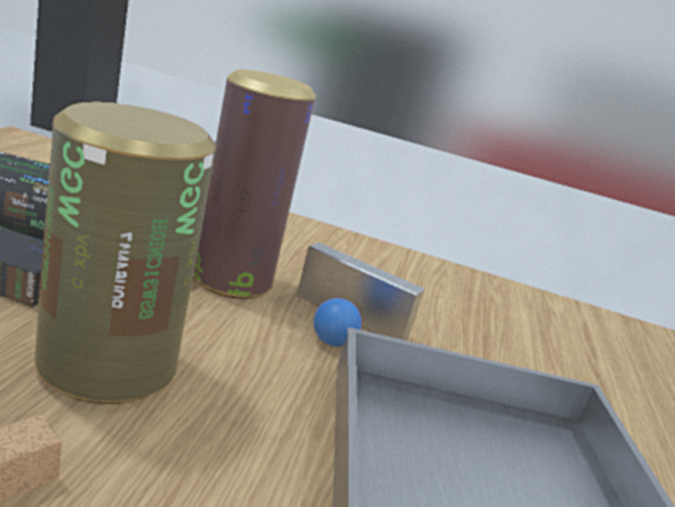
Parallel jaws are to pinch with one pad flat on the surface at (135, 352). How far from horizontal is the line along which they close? 0°
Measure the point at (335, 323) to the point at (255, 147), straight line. 109 millimetres
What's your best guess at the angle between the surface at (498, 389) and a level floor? 90°
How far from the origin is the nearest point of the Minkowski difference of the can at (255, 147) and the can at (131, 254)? 70 millimetres
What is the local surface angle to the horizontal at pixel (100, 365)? 90°
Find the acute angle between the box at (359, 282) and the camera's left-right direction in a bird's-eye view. 29°
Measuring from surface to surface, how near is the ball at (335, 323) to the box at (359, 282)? 19 millimetres
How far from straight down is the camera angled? 69°
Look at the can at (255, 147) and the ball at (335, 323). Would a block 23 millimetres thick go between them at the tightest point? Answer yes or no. yes
